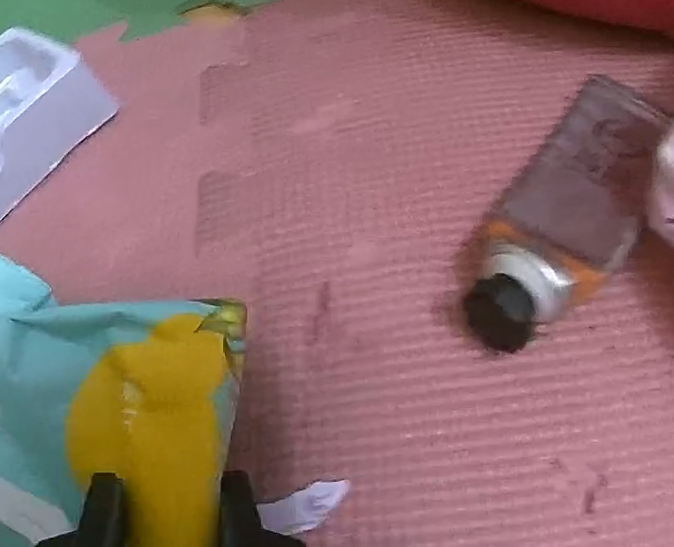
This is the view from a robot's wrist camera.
Let me know the depth of the point at (268,111).
Answer: approximately 0.199 m
I need to know which is nearer the camera, the point at (627,332) or the point at (326,105).
Answer: the point at (627,332)
I'm trying to tell which is farther from the camera, the point at (138,33) or the point at (581,61).
Answer: the point at (138,33)
What distance separates the point at (633,187) from the camera?
Answer: approximately 0.156 m
